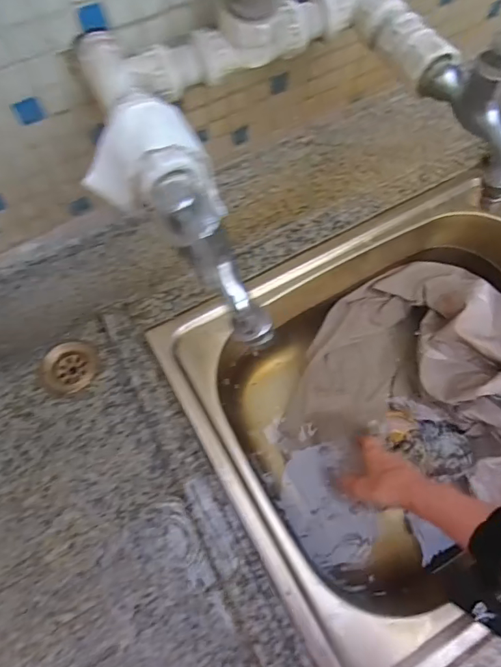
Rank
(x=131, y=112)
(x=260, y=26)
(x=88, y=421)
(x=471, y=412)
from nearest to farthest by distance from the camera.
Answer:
(x=131, y=112) → (x=260, y=26) → (x=88, y=421) → (x=471, y=412)

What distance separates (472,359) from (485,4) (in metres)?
0.429

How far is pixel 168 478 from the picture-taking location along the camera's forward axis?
0.496m

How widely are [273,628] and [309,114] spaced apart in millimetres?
529

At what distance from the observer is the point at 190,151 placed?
0.272 meters

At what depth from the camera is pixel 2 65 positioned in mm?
300

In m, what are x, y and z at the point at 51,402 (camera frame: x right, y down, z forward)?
(-0.236, 0.082, 0.533)

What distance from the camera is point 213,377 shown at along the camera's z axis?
0.558 metres

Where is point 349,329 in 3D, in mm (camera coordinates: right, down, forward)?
(153, -6, 691)

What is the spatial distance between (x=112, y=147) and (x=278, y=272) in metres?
0.357

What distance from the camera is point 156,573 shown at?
45.7 centimetres

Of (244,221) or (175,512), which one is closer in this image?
(175,512)

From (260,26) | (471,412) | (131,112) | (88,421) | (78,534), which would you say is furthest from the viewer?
(471,412)

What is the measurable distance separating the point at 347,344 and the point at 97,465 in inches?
15.40

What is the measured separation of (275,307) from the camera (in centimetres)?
65.3

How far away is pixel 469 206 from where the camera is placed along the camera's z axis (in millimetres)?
659

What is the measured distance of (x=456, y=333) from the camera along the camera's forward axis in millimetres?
643

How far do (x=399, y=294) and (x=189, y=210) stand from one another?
0.494 metres

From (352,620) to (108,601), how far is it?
0.246 metres

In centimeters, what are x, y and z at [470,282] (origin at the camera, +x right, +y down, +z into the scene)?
(33.0, -7.7, 67.2)

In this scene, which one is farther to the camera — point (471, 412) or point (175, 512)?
point (471, 412)

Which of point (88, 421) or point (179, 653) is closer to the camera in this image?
point (179, 653)

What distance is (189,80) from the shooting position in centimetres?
31.4
